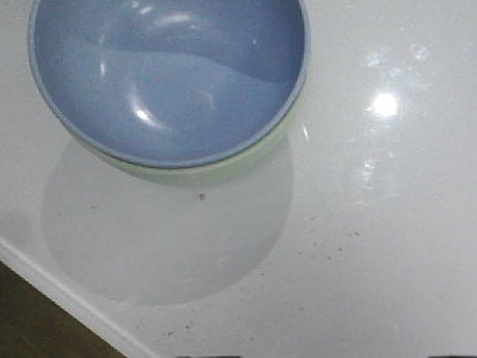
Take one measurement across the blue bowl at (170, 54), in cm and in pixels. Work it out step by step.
Actual size ~ 13.3 cm
Edge pixels: (30, 60), (306, 60)
Apparent size = 306 - 30 = 276 px
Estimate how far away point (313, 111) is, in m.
0.379
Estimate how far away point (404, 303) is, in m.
0.339
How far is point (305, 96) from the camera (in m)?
0.383
